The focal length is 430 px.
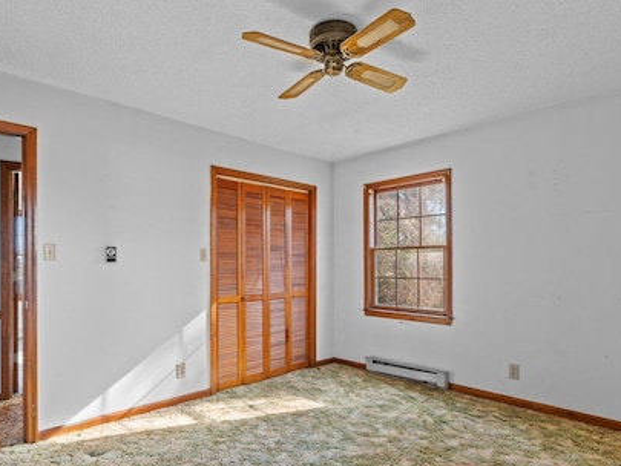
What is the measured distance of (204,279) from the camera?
3985mm

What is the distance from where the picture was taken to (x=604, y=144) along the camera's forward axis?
10.5ft

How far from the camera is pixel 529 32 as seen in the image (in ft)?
7.93

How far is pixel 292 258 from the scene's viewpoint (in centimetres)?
482

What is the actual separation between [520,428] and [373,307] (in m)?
2.05

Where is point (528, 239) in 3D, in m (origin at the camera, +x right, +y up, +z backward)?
(1.85, -0.07, -3.60)

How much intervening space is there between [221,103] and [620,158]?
3015 millimetres

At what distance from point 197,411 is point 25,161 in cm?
226

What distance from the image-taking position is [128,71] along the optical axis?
2942 millimetres

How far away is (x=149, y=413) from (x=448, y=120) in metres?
3.56

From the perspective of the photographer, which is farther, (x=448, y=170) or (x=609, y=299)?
(x=448, y=170)

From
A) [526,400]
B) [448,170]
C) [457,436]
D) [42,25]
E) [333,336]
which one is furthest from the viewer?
[333,336]

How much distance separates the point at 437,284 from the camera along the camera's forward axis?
169 inches

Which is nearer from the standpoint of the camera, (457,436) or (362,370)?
(457,436)

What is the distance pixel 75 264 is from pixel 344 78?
235 centimetres

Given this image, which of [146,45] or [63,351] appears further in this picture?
[63,351]

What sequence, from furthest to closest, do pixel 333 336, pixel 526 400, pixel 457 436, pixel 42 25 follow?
pixel 333 336
pixel 526 400
pixel 457 436
pixel 42 25

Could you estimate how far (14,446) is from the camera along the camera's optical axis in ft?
9.18

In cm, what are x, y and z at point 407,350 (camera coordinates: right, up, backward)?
(102, -125, -441)

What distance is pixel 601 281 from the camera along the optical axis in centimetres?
315

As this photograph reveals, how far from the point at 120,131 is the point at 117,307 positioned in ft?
4.59

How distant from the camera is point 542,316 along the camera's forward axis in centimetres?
345

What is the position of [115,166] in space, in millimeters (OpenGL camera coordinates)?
(-1530, 512, -3466)
